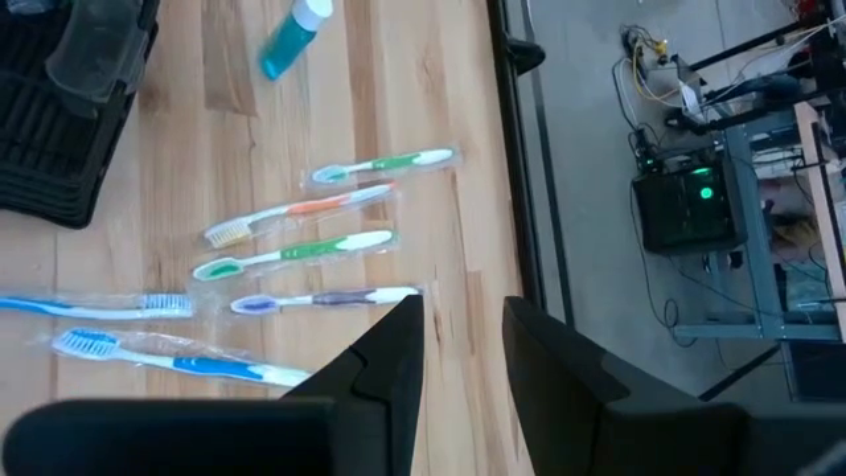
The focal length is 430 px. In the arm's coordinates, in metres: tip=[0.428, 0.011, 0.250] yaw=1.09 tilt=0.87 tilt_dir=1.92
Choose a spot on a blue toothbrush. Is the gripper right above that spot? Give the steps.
Blue toothbrush: pixel (172, 306)
Spot straight below the gripper: (209, 332)
Error right in the image ≈ -0.027 m
Error up in the image ≈ 0.017 m
Image right, in the arm's axes = (cos(yaw), sin(yaw)) = (cos(1.09), sin(1.09)) = (0.462, 0.887)
Image up, in the arm's axes = (-sin(yaw), cos(yaw)) = (-0.887, 0.462)
Move = error right × image right + error up × image up = -0.027 × (0.462, 0.887) + 0.017 × (-0.887, 0.462) = (-0.028, -0.016) m
Goal = tip + move = (0.428, 0.011) + (-0.028, -0.016) = (0.400, -0.005) m
Length of the move = √((-0.028)² + (-0.016)²) = 0.032 m
Lined up (within 0.02 m)? 0.032 ≥ 0.02, so no
